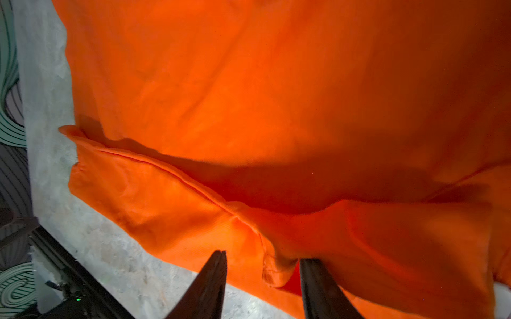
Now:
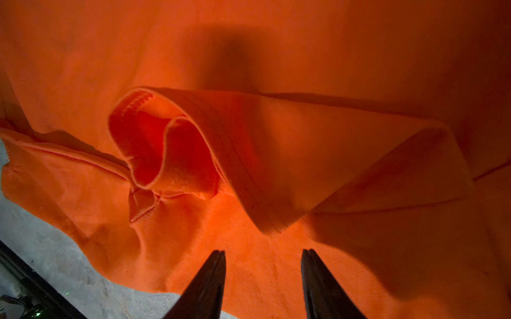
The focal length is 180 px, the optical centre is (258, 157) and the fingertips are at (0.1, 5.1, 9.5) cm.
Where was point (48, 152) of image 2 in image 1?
[118, 155]
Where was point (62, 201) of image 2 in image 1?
[123, 195]
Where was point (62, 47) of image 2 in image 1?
[142, 77]
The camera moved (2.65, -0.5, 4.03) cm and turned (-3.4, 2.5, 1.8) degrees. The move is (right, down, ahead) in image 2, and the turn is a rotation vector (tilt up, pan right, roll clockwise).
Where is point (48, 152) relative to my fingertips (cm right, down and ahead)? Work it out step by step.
Match in image 1: (118, 155)
Lens distortion: small
Without the rotation = (118, 155) rotated by (3.4, -2.5, -1.8) degrees = (105, 149)
Shift in x = 105 - 48 = 57 px
Pixels from centre = 105 - 258 = -153 px
Depth = (focal length · move right - pixels from centre · move ahead) / shift = (180 · 2.65 - (-153) · 4.03) / 57 = (477 - (-616.59)) / 57 = 1093.59 / 57 = 19.2 cm
Right of the camera ≈ -22.6 cm
Down from the camera ≈ -0.5 cm
From the fingertips = (right, down, depth) - fingertips = (-22.6, -0.5, 19.2) - (0.1, 5.1, 9.5) = (-22.7, -5.6, 9.7) cm
Between the fingers? no
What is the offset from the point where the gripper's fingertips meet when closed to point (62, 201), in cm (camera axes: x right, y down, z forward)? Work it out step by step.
Match in image 1: (123, 195)
Lens distortion: small
Without the rotation = (123, 195) rotated by (3.4, -2.5, -1.8) degrees = (113, 189)
Shift in x = 113 - 62 = 51 px
Pixels from centre = 113 - 258 = -145 px
Depth = (focal length · move right - pixels from centre · move ahead) / shift = (180 · 2.65 - (-145) · 4.03) / 51 = (477 - (-584.35)) / 51 = 1061.35 / 51 = 20.8 cm
Right of the camera ≈ -22.9 cm
Down from the camera ≈ 4.8 cm
From the fingertips = (right, down, depth) - fingertips = (-22.9, 4.8, 20.8) - (0.1, 5.1, 9.5) = (-23.0, -0.3, 11.3) cm
Between the fingers? no
